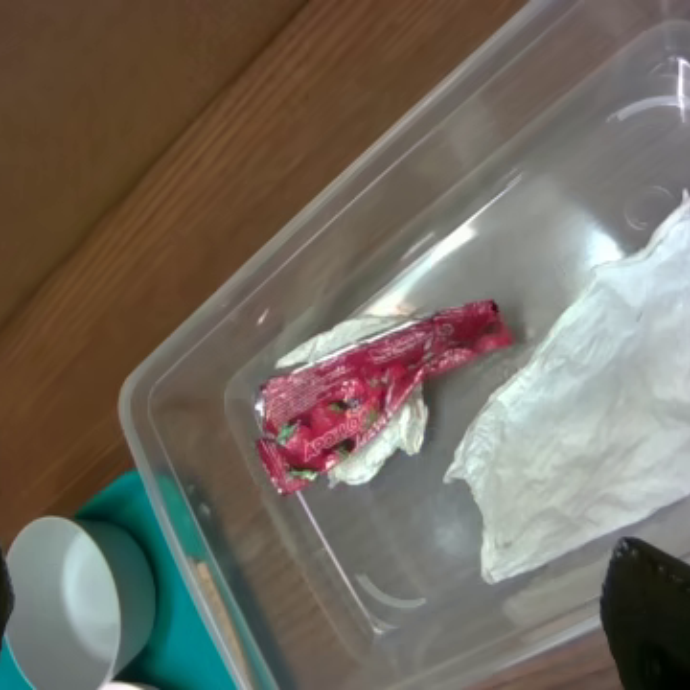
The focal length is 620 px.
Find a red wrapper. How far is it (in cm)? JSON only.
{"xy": [328, 403], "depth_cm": 31.5}
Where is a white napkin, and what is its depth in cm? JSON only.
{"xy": [677, 355], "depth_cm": 26.5}
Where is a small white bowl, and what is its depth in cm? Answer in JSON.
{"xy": [81, 621], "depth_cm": 45.8}
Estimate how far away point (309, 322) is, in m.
0.372
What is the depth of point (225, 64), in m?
0.410
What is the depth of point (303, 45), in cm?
39.6
